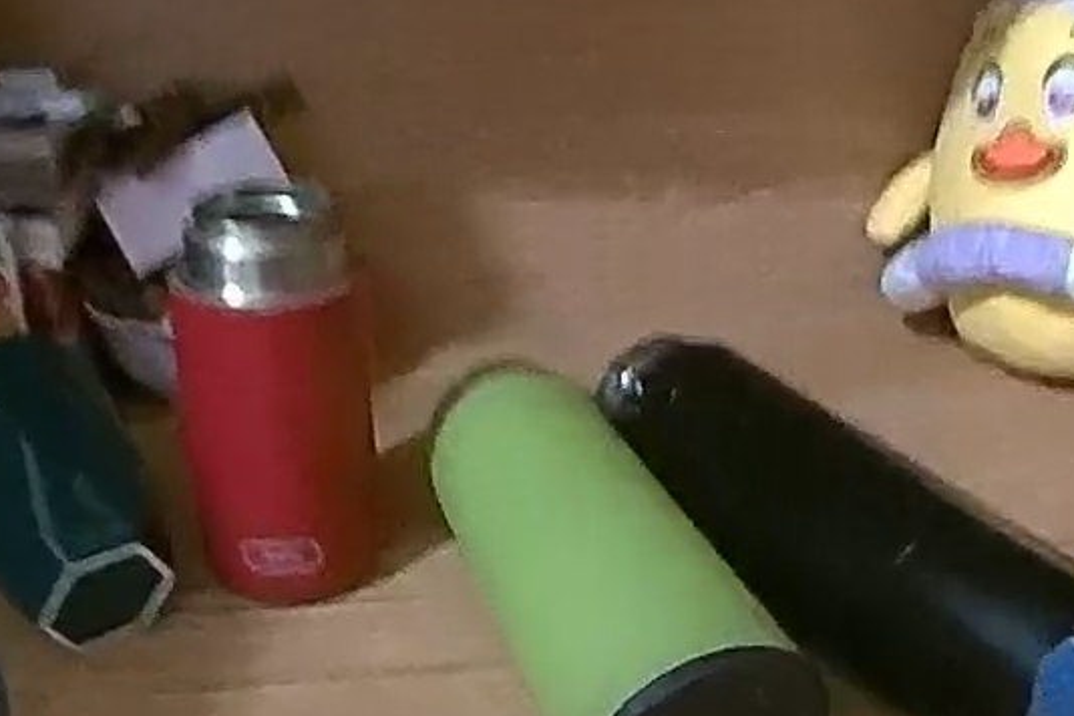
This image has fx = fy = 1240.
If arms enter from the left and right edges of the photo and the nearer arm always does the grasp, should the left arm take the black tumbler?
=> no
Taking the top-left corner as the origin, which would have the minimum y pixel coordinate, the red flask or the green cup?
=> the red flask
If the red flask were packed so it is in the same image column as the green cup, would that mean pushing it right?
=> yes
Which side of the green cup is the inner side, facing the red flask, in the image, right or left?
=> left
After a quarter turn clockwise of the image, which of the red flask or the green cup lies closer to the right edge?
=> the red flask
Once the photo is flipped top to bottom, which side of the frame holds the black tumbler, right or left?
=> right
